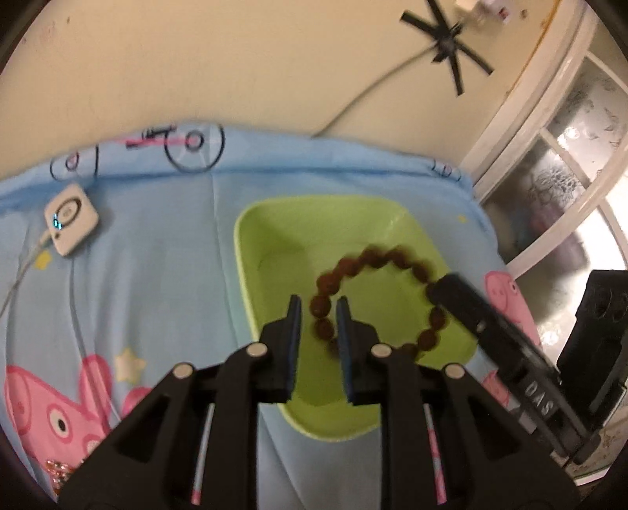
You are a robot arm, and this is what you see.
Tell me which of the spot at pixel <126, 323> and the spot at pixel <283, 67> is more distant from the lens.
The spot at pixel <283, 67>
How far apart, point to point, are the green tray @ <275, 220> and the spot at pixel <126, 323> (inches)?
About 5.9 in
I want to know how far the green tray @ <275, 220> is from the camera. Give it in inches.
About 7.6 in
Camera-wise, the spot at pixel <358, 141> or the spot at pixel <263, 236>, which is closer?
The spot at pixel <263, 236>
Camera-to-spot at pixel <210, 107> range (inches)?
About 8.7 in
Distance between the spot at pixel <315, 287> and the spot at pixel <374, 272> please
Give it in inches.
About 2.5 in
